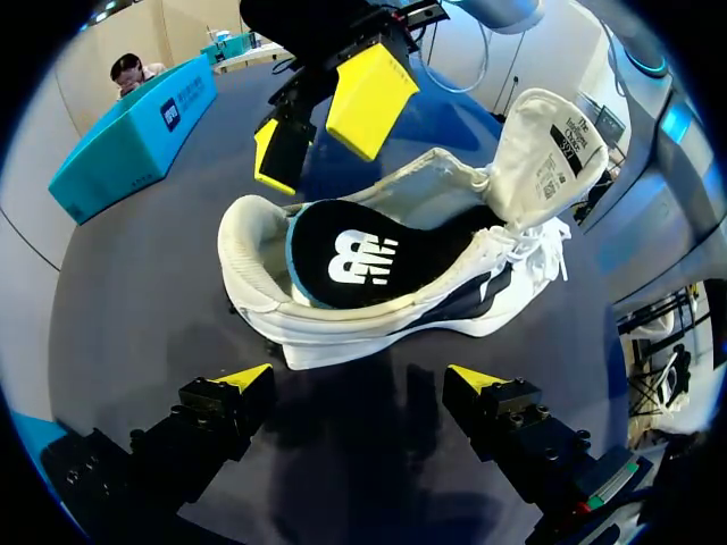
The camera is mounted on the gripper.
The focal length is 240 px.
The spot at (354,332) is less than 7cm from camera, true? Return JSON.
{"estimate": false}
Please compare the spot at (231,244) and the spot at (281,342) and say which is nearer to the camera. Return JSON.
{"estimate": "spot at (231,244)"}
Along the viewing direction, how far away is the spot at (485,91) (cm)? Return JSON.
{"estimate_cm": 148.6}
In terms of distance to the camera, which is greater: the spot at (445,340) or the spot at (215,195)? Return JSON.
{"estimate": "spot at (215,195)"}
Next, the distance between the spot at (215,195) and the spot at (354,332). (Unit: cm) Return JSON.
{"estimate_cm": 25.1}
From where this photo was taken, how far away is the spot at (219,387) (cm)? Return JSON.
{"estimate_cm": 6.5}
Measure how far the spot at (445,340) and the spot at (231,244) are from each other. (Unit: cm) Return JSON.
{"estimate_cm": 17.2}
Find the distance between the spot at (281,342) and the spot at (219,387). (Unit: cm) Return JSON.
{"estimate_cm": 5.6}
